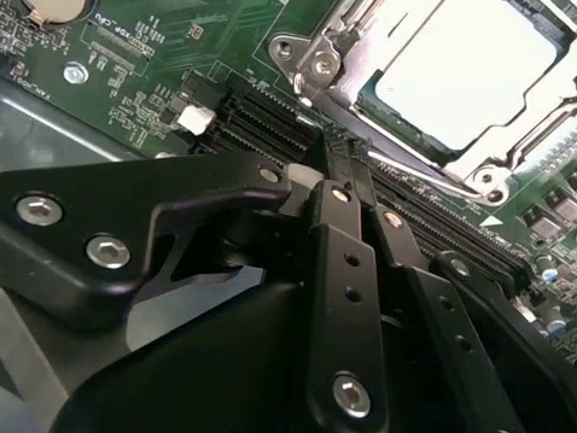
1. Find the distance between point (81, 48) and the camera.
15.2 cm.
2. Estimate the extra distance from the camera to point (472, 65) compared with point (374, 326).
6.0 cm.
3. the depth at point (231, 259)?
10.9 cm.
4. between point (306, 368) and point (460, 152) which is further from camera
Point (460, 152).
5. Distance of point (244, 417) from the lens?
6.3 cm.
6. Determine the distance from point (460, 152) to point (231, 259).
9.2 cm.
